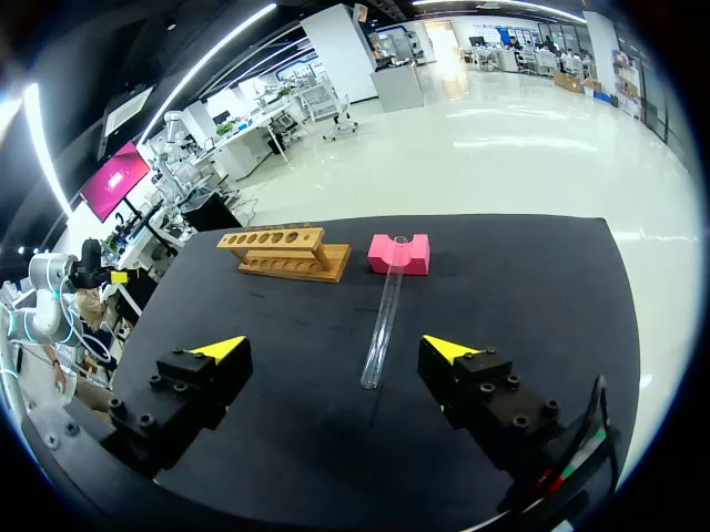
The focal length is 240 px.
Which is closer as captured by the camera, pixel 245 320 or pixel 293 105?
pixel 245 320

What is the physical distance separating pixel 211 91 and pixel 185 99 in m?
1.07

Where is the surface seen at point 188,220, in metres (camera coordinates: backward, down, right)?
(-1.930, -0.373, -1.499)

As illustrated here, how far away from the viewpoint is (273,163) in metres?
3.45

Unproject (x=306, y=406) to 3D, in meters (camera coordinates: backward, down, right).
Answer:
(-0.246, 0.183, -0.042)

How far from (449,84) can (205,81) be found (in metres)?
5.64

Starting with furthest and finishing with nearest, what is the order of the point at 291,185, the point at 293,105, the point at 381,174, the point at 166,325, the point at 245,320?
the point at 293,105, the point at 291,185, the point at 381,174, the point at 166,325, the point at 245,320

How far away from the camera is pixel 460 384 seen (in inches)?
2.63

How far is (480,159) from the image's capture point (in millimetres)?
1713

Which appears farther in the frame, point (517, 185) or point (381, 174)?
point (381, 174)

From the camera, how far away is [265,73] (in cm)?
472.1

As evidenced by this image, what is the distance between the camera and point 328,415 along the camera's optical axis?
23.0cm

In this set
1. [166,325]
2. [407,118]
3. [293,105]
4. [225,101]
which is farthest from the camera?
[225,101]

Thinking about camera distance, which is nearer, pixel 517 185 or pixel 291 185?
pixel 517 185

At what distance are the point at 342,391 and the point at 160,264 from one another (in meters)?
3.06

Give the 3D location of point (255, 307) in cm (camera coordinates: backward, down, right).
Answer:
(-38.7, 8.7, -14.9)

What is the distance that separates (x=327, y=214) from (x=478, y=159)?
1472 millimetres

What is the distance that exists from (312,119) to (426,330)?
11.243 ft

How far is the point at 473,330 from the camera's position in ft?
0.76

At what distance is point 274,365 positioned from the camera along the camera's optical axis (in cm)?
30.0

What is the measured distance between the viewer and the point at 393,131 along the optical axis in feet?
8.70

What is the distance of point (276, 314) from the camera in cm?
36.0

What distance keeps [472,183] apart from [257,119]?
12.111 ft
